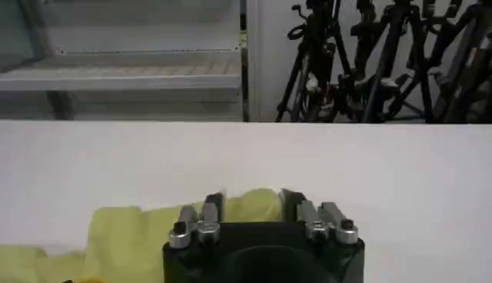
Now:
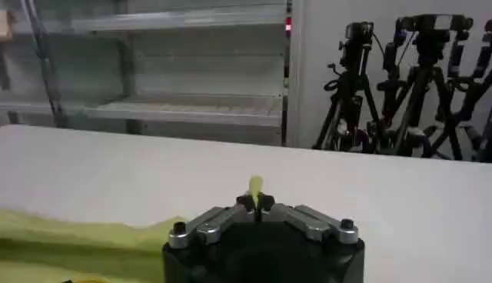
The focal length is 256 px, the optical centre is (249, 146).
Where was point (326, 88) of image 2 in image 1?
[290, 36]
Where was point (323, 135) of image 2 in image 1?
[289, 92]
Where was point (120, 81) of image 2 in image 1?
[25, 38]
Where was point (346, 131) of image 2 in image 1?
[316, 88]
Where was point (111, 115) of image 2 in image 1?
[15, 87]
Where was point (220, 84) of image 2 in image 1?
[162, 37]
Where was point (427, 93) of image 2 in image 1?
[402, 37]
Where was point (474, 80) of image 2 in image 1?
[447, 20]
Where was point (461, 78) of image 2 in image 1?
[435, 18]
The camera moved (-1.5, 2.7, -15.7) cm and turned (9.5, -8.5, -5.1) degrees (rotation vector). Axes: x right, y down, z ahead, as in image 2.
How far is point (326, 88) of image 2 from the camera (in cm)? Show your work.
Match in image 1: (290, 36)
Lens distortion: small
With the camera's turn undone = (290, 36) rotated by (-9.5, 8.5, 5.1) degrees = (335, 86)
Shift in x = 335 - 326 = 9 px, too small to triangulate
Estimated depth ~ 117.6 cm
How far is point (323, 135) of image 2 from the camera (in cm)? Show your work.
Match in image 1: (289, 92)
Lens distortion: small
With the camera's turn undone = (289, 92) rotated by (-9.5, 8.5, 5.1) degrees = (331, 140)
Shift in x = 331 - 323 = 8 px, too small to triangulate
Estimated depth ~ 127.2 cm
